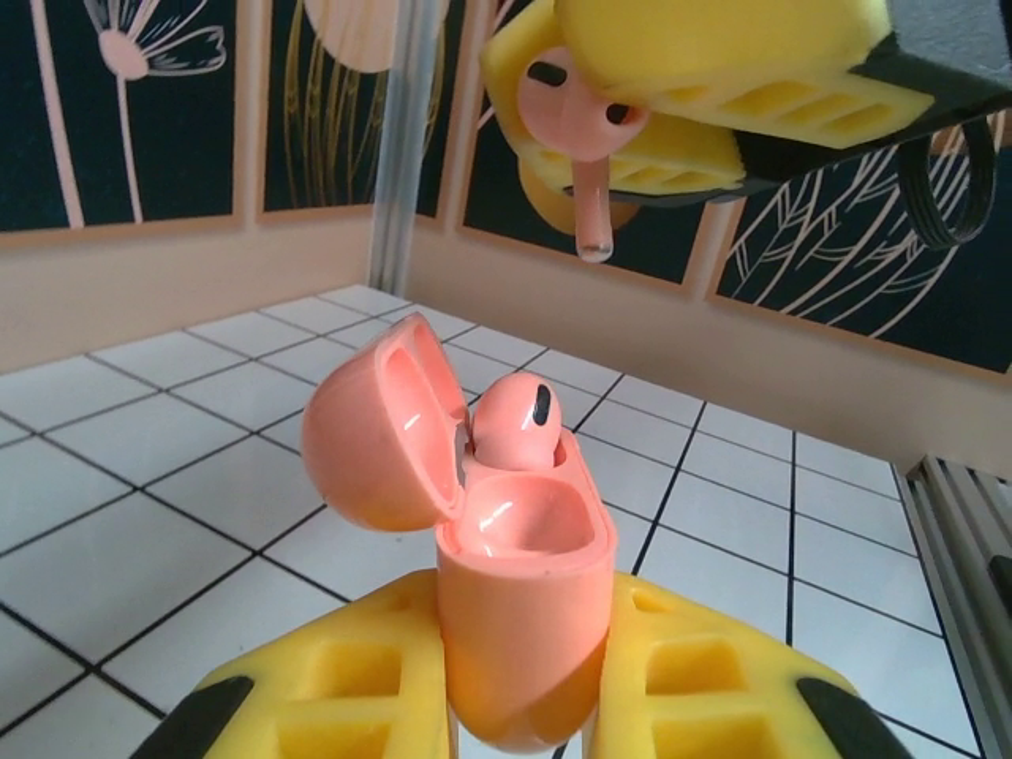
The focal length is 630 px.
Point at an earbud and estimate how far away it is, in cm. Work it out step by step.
Position in the image: (517, 418)
Edges: (473, 422), (560, 422)
Size in pixels = 560 - 473 = 87 px
True size ≈ 1.4 cm
Distance from the camera = focal length * true size / size in pixels = 630 * 1.4 / 87 = 10.1 cm
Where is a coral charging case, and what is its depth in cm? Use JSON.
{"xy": [525, 538], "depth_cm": 7.9}
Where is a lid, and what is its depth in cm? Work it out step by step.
Position in the image: (385, 418)
Edges: (350, 359), (433, 526)
Size in pixels = sqrt((433 - 350)^2 + (526 - 359)^2) = 186 px
True size ≈ 2.1 cm
Distance from the camera = focal length * true size / size in pixels = 630 * 2.1 / 186 = 7.1 cm
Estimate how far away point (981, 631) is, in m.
0.438
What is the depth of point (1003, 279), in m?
0.634
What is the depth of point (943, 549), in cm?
54.0
